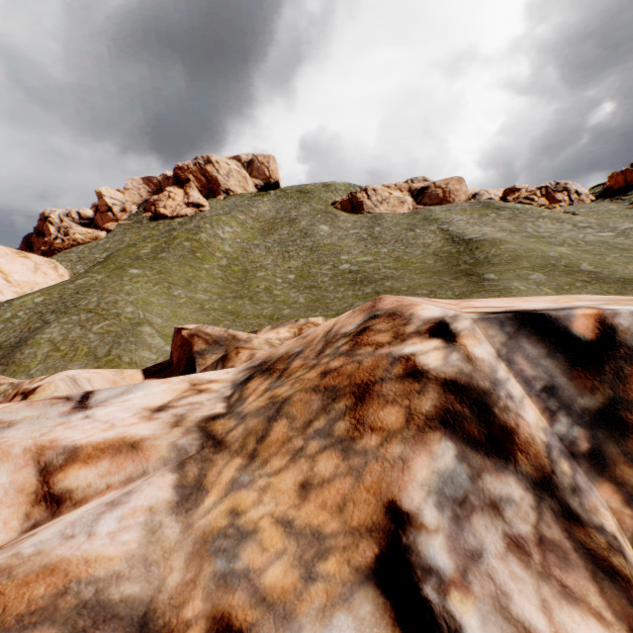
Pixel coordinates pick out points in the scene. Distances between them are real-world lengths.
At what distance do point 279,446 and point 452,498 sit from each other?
1.52 meters

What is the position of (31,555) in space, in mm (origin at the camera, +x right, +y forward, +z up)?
(-2039, 2262, -1707)

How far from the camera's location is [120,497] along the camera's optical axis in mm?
2721

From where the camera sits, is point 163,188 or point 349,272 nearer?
point 349,272

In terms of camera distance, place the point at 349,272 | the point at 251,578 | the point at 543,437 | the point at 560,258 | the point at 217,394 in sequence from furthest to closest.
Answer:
the point at 349,272, the point at 560,258, the point at 217,394, the point at 543,437, the point at 251,578

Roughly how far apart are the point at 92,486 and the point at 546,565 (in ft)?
12.6

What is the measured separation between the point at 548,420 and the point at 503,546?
1.34m

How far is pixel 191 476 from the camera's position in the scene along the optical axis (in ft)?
9.96

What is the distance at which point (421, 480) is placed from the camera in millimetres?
2146

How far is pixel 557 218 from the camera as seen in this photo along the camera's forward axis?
124 feet

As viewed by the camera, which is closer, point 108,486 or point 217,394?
point 108,486

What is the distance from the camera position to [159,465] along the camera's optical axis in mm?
3283

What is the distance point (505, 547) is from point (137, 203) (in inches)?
3627

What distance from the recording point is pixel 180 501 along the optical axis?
111 inches

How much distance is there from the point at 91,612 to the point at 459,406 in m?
2.97

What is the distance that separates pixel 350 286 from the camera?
91.1ft

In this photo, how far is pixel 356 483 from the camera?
231 centimetres

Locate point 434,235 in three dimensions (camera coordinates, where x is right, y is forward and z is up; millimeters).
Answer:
(13806, 36969, 9415)

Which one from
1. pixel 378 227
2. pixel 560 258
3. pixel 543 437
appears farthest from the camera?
pixel 378 227

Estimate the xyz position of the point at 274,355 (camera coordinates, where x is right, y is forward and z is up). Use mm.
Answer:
(-659, 4961, -612)

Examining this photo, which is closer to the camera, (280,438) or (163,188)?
(280,438)

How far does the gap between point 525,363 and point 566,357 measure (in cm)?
38

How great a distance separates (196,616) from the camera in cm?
200
